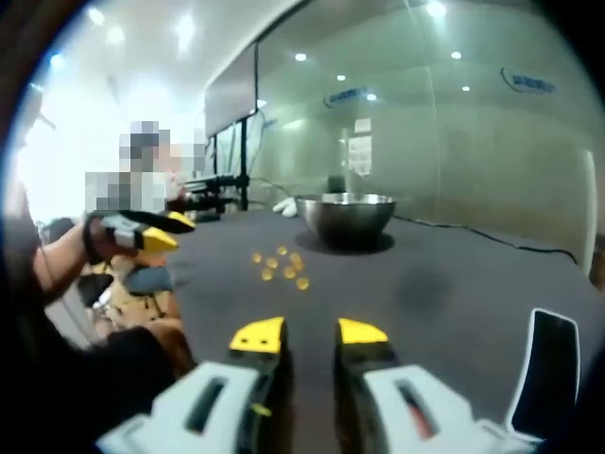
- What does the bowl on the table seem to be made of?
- Shiny metal
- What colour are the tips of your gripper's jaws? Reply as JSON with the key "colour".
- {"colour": "yellow"}
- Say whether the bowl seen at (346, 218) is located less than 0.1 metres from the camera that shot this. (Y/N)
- N
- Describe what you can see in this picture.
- Your open gripper faces a dark grey table with a small cluster of yellowish pieces and a bowl on it, while a person at the left holds a similar gripper and a glass wall stands behind.
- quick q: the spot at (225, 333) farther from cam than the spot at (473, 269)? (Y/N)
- N
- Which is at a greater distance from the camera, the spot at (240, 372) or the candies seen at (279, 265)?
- The candies seen at (279, 265) sits farther back.
